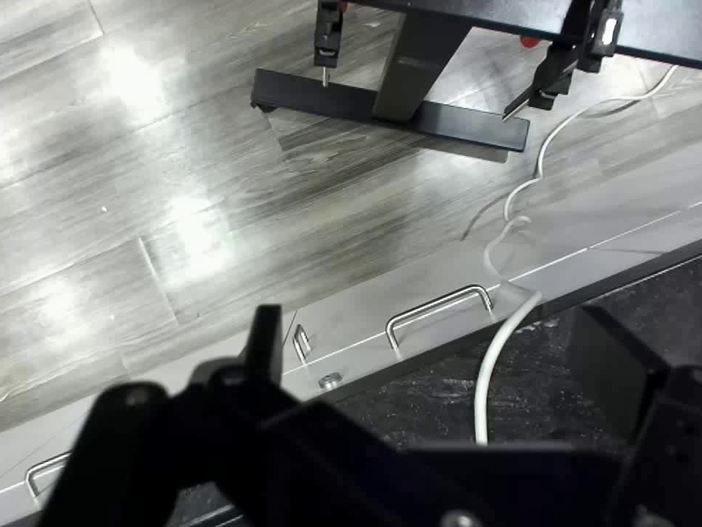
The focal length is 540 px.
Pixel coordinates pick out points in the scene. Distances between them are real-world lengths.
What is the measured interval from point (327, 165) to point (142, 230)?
467 millimetres

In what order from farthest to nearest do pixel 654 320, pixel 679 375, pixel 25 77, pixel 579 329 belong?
1. pixel 25 77
2. pixel 654 320
3. pixel 579 329
4. pixel 679 375

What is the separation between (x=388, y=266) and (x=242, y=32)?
2.122ft

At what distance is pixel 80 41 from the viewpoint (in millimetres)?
1228

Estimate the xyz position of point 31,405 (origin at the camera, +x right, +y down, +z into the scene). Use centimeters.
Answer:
(-77.3, 34.3, 126.1)

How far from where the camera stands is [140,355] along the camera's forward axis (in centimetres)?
126.9

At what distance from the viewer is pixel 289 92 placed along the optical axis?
1212 millimetres

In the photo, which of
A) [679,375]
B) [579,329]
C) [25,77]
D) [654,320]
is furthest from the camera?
[25,77]

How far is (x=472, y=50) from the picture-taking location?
125.8 cm

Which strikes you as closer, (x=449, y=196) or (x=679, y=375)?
(x=679, y=375)

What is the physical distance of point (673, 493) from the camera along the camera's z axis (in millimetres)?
76

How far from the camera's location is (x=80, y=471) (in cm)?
8.5

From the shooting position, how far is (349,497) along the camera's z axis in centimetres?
7.8

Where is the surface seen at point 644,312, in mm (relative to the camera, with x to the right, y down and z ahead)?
(235, 40, 444)

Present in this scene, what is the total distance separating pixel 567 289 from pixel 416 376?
5.67 inches

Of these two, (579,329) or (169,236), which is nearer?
(579,329)

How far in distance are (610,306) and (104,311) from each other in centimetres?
114.6

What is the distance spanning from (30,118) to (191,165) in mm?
395

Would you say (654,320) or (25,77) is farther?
(25,77)

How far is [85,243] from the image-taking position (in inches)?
49.18

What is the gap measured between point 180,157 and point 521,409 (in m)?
1.039

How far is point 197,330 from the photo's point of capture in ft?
4.176

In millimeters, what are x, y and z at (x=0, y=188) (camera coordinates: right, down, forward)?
(-831, -178, 1233)
